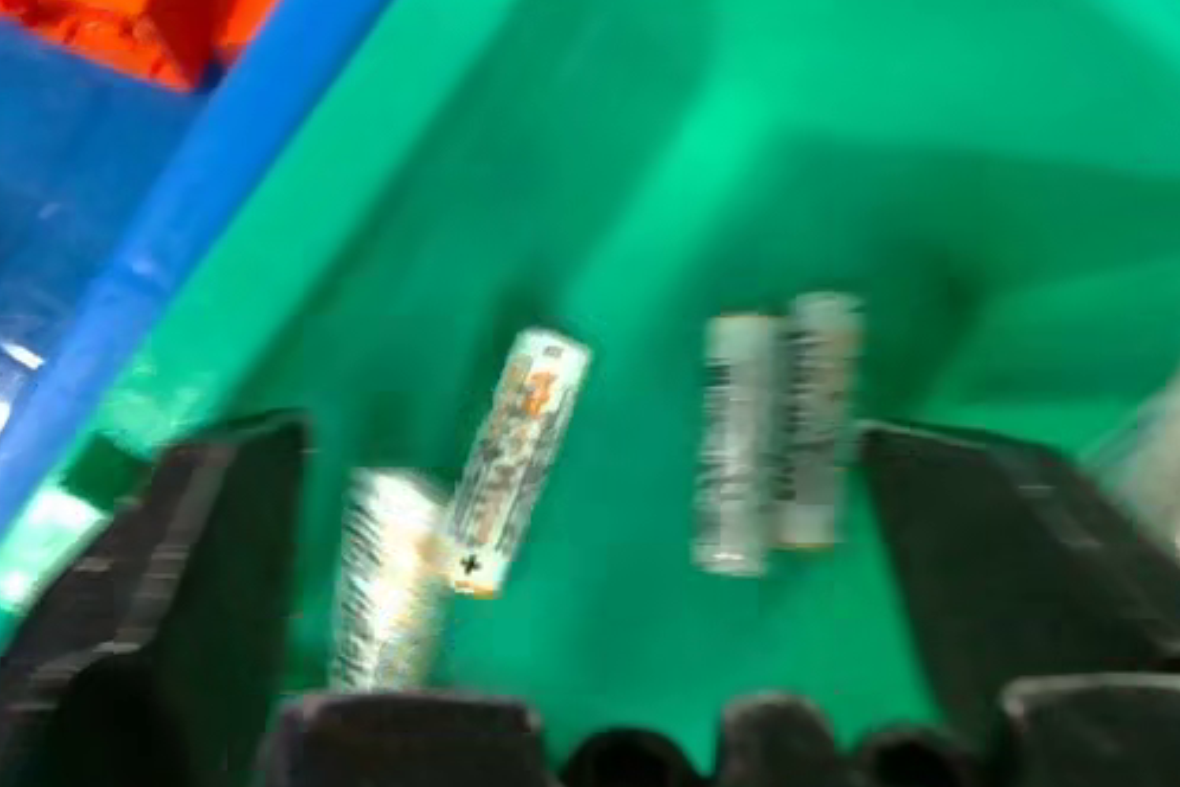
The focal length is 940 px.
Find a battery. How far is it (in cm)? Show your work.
Pixel: (517, 442)
Edges: (458, 591), (560, 336)
Apparent span = √((560 − 458)² + (591 − 336)²) = 275 px
True span ≈ 5.1 cm
Depth = focal length × true span / apparent span = 940 × 5.1 / 275 = 17.4 cm
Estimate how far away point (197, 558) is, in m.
0.068
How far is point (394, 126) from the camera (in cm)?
10.5
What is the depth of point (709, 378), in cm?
18.3
